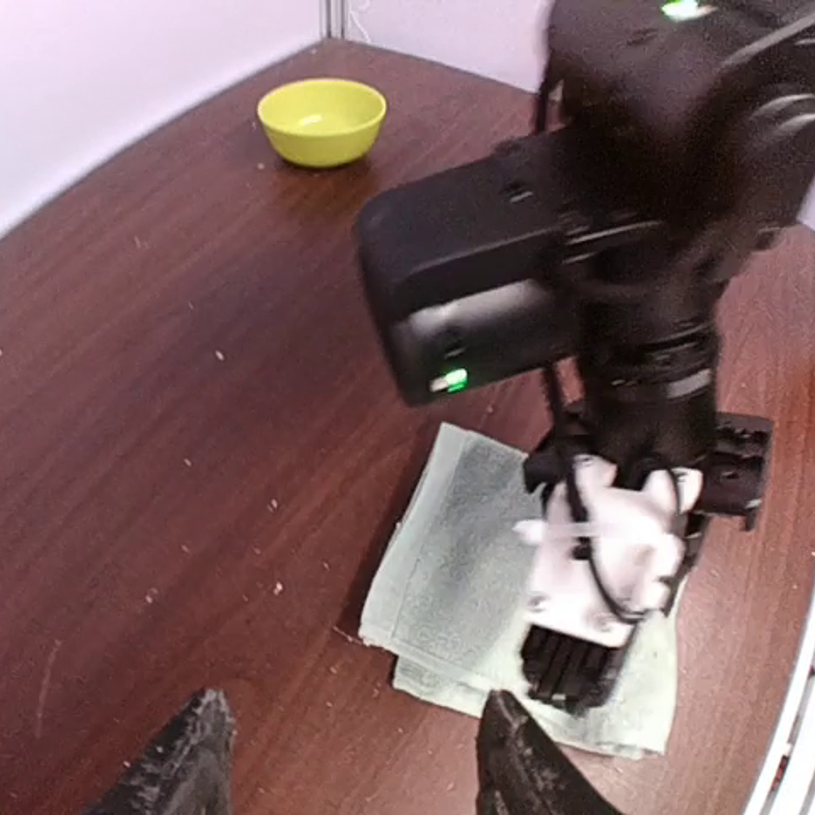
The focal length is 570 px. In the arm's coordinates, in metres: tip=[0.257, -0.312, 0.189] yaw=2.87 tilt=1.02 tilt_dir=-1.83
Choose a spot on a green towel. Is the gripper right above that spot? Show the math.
Green towel: at (442, 607)
Where the gripper would land: (359, 747)
Offset right in the image ≈ 0.043 m
Offset up in the image ≈ 0.071 m
Image right, in the arm's axes = (cos(yaw), sin(yaw)) = (cos(2.87), sin(2.87)) = (-0.963, 0.268)
Image up, in the arm's axes = (-sin(yaw), cos(yaw)) = (-0.268, -0.963)
Move = offset right * image right + offset up * image up = 0.043 * (-0.963, 0.268) + 0.071 * (-0.268, -0.963) = (-0.060, -0.057) m
Target = tip + move = (0.257, -0.312) + (-0.060, -0.057) = (0.197, -0.369) m
Length of the move = sqrt((-0.060)^2 + (-0.057)^2) = 0.083 m
Lined up (within 0.02 m)? 0.083 >= 0.02, so no
